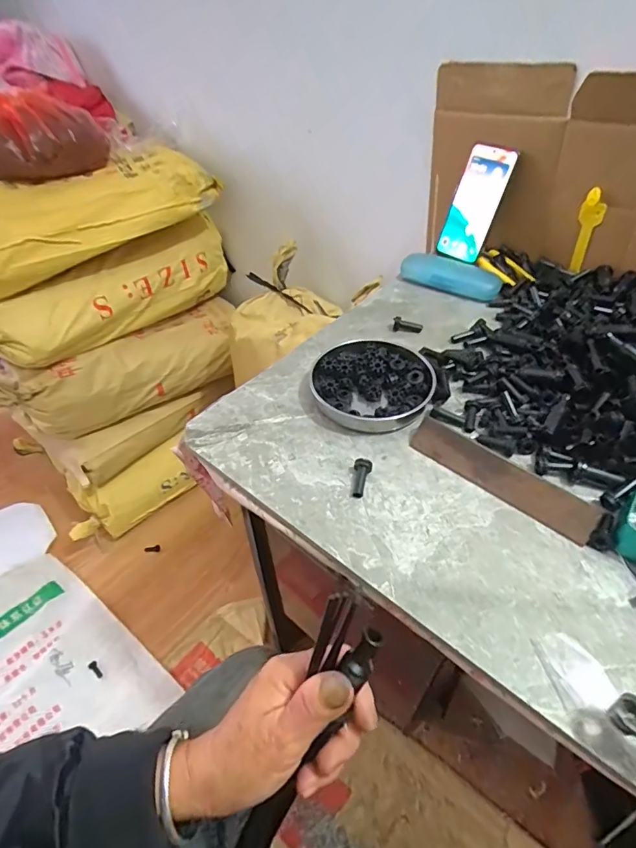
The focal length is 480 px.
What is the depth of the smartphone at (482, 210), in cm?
73.3
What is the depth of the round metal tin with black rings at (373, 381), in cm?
55.7
